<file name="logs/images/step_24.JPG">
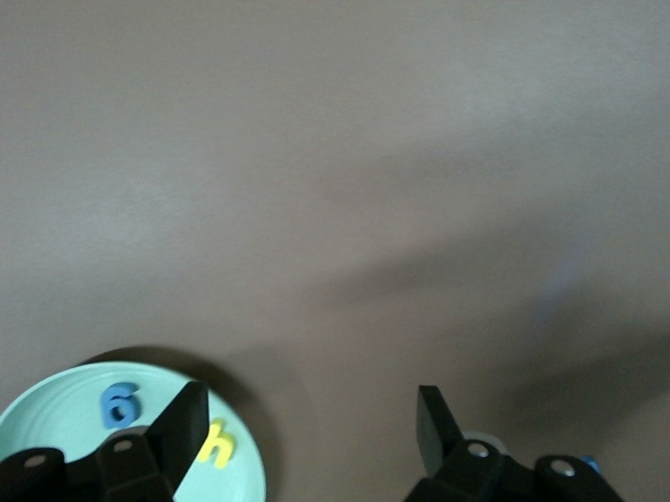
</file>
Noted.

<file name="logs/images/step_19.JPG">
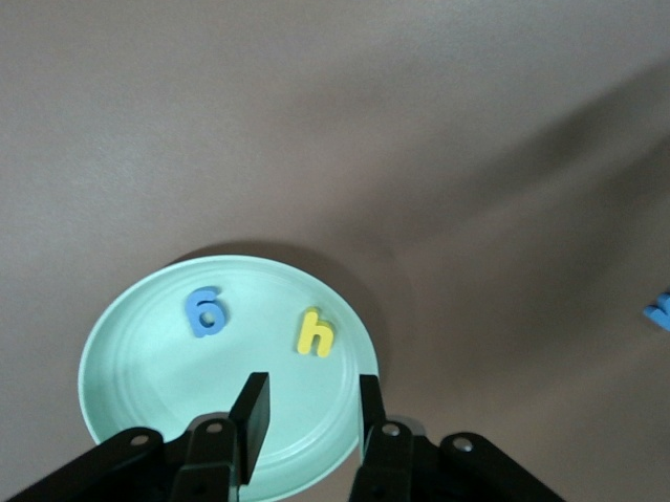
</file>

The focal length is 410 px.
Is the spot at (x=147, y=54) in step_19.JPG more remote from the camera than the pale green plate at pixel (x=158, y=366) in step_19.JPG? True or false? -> false
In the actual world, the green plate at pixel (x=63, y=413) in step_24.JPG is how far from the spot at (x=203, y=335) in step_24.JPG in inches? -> Estimated: 4.8 inches.
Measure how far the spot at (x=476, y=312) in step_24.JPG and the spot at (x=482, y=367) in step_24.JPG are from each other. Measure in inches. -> 1.8 inches
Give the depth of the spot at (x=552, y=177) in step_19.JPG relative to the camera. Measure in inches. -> The spot at (x=552, y=177) in step_19.JPG sits about 11.5 inches away.
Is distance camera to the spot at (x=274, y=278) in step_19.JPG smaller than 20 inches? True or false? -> true
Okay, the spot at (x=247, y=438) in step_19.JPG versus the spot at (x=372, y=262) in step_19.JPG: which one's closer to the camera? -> That's the spot at (x=247, y=438) in step_19.JPG.
